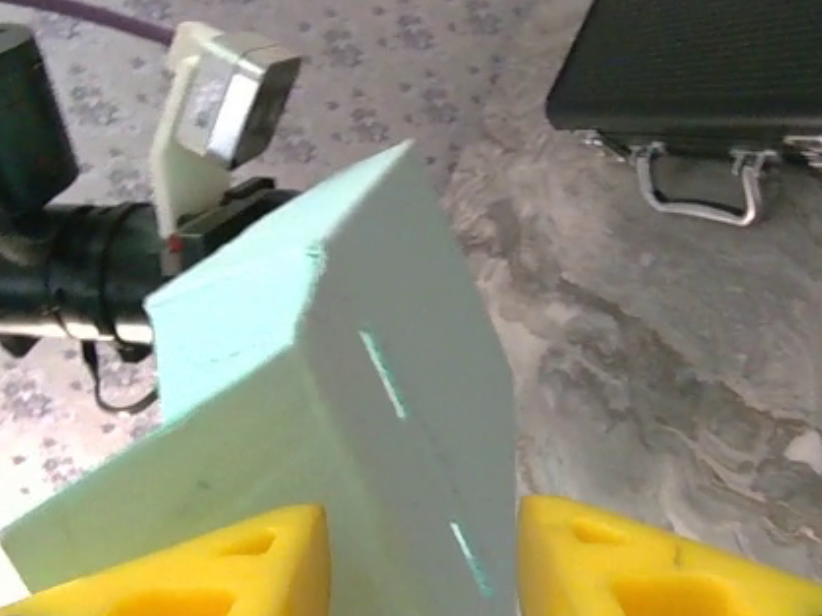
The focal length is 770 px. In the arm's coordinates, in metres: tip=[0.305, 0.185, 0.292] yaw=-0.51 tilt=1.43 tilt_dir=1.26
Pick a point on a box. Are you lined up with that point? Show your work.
Box: pixel (374, 402)
Spot straight below the gripper: right of the image
Offset right in the image ≈ -0.012 m
Offset up in the image ≈ 0.029 m
Image right, in the arm's axes = (cos(yaw), sin(yaw)) = (cos(-0.51), sin(-0.51)) = (0.873, -0.488)
Image up, in the arm's axes = (-sin(yaw), cos(yaw)) = (0.488, 0.873)
Move = offset right × image right + offset up × image up = -0.012 × (0.873, -0.488) + 0.029 × (0.488, 0.873) = (0.004, 0.031) m
Target = tip + move = (0.305, 0.185) + (0.004, 0.031) = (0.309, 0.216) m
Distance to move = √(0.004² + 0.031²) = 0.031 m
Lined up (within 0.02 m)? 0.031 ≥ 0.02, so no
